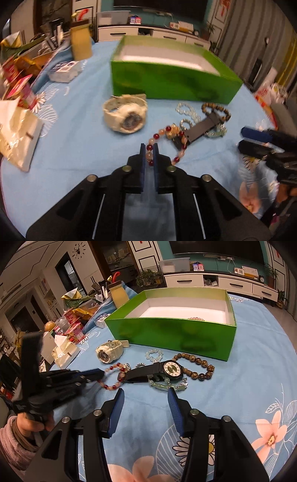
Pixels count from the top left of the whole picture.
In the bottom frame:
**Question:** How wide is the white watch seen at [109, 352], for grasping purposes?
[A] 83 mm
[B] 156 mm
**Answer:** [A] 83 mm

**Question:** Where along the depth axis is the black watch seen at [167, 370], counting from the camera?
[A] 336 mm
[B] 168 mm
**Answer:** [B] 168 mm

